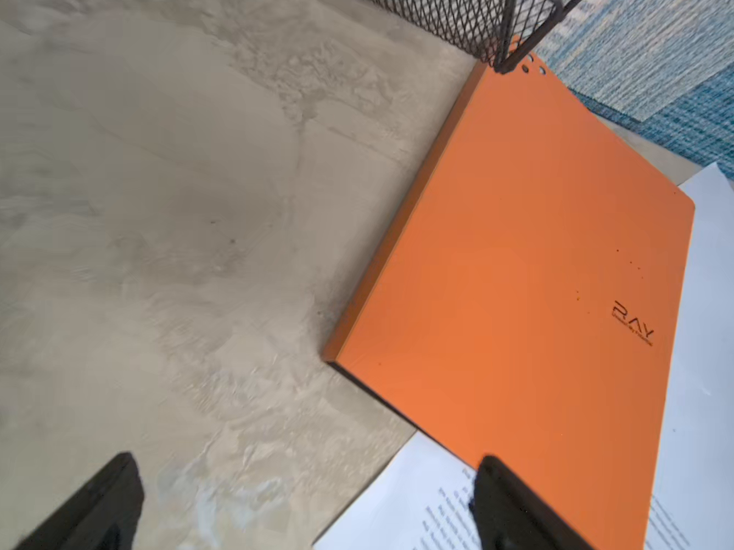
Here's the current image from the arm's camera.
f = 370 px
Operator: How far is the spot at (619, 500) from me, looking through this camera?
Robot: around 10.3 in
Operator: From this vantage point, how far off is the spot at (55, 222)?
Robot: around 6.9 in
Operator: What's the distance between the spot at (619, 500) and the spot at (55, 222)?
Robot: around 14.7 in
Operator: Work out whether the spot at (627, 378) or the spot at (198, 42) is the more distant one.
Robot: the spot at (627, 378)
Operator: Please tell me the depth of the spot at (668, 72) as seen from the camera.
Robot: around 14.5 in
